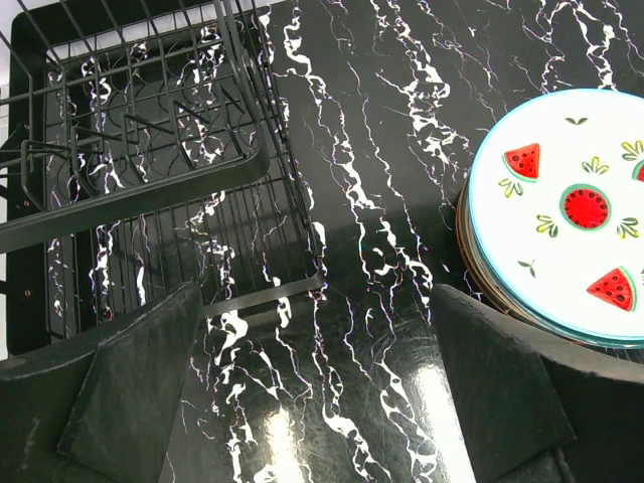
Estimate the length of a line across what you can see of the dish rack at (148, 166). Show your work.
True size ~ 29.3 cm
Edge pixels: (6, 178), (285, 125)
Size in the image = sqrt((285 - 6)**2 + (178 - 125)**2) = 284 px
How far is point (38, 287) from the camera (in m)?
0.382
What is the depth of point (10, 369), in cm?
7.1
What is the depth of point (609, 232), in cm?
30.6
